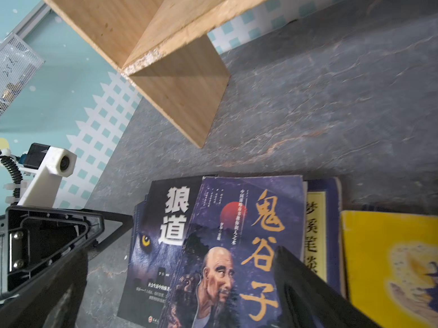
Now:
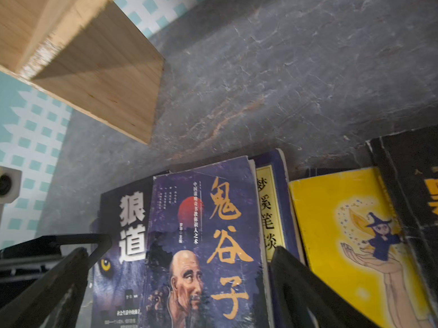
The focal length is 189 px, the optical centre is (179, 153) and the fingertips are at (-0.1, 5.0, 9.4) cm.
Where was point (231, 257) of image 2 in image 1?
[266, 265]
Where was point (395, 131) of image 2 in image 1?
out of view
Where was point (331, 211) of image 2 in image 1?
[386, 250]
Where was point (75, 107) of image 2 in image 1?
[153, 103]
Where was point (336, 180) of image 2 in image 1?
[397, 221]
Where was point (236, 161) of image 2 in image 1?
[289, 179]
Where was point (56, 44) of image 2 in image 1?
[161, 52]
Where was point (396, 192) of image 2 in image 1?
out of view
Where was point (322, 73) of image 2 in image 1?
[401, 115]
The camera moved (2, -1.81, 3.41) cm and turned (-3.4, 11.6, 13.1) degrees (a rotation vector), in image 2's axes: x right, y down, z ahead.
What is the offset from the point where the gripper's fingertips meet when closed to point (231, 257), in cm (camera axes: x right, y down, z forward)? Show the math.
Match in image 1: (266, 265)
Lens distortion: small
Without the rotation = (266, 265) rotated by (3.4, -11.6, -13.1) degrees = (241, 227)
Disparity in y = 227 − 257 = -30 px
Pixels from centre = 227 − 153 = 74 px
Depth = (focal length × move down − pixels from centre × move ahead) ÷ disparity = (189 × (-1.81) − 74 × 3.41) ÷ (-30) = (-342.09 − 252.34) ÷ (-30) = -594.43 ÷ (-30) = 19.8 cm
Right of the camera ≈ 5.4 cm
Down from the camera ≈ 10.3 cm
Offset = (right, down, depth) − fingertips = (5.4, 10.3, 19.8) − (-0.1, 5.0, 9.4) = (5.5, 5.3, 10.4) cm
Would closing now pinch that exact spot? no
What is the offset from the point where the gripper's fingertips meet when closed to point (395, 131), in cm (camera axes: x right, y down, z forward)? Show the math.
Match in image 1: out of view, so can't triangulate
Depth ≈ 17.2 cm
Right of the camera ≈ 19.7 cm
Down from the camera ≈ -1.8 cm
Offset = (right, down, depth) − fingertips = (19.7, -1.8, 17.2) − (-0.1, 5.0, 9.4) = (19.8, -6.8, 7.8) cm
Would closing now pinch that exact spot? no
